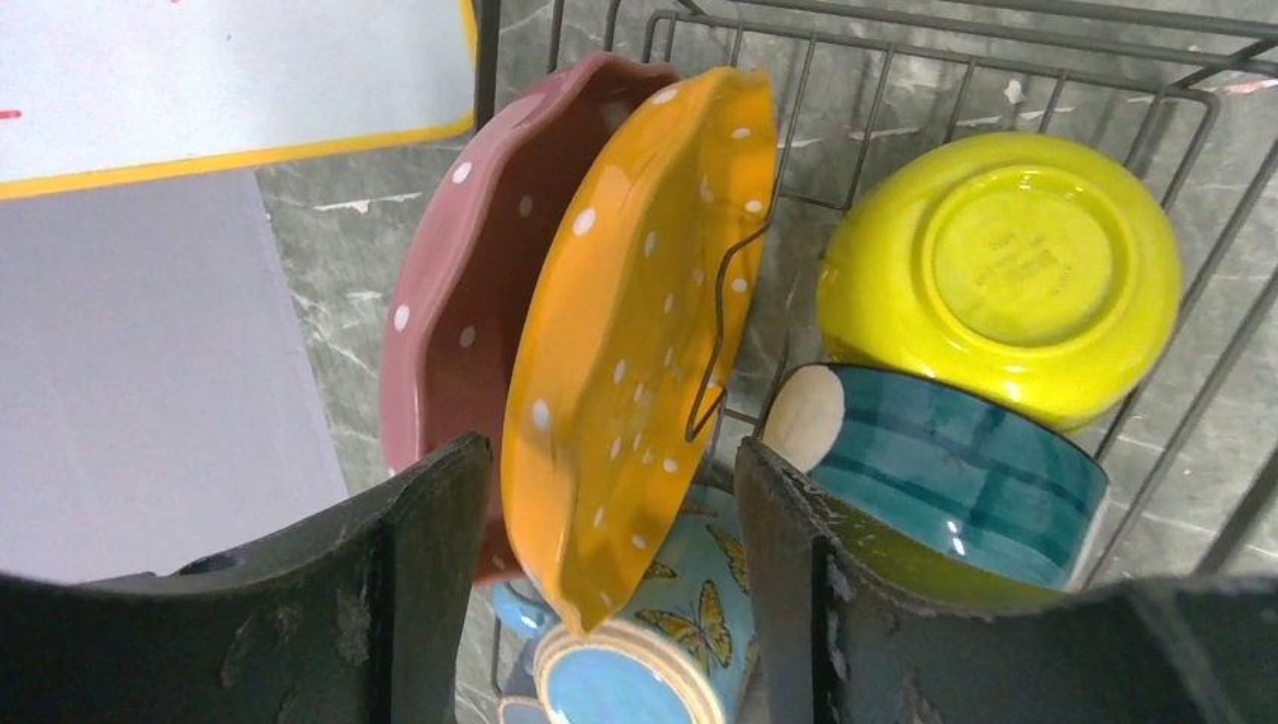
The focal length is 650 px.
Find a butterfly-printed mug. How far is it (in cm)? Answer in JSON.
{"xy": [659, 667], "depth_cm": 24.0}
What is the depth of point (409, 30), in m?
0.299
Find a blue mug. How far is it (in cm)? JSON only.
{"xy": [917, 451], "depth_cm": 19.0}
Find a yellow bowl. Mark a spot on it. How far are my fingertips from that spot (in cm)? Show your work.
Where the fingertips would meet: at (610, 442), depth ≈ 14.9 cm
Yellow bowl: at (999, 282), depth ≈ 19.1 cm
Forward = object depth − fingertip depth = 19.1 − 14.9 = 4.2 cm
Right of the fingertips ≈ 11.3 cm
Down from the fingertips ≈ -4.2 cm
Straight-line distance = √(forward² + right² + down²) = √(4.2² + 11.3² + (-4.2)²) = 12.8 cm
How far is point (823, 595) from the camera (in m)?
0.077
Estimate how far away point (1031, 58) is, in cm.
24.5
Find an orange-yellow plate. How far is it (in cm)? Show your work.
Position in the image: (680, 169)
Edges: (557, 611), (696, 78)
Size in the image = √((696 − 557)² + (611 − 78)²) = 551 px
True size ≈ 14.5 cm
Depth = focal length × true size / size in the image = 650 × 14.5 / 551 = 17.1 cm
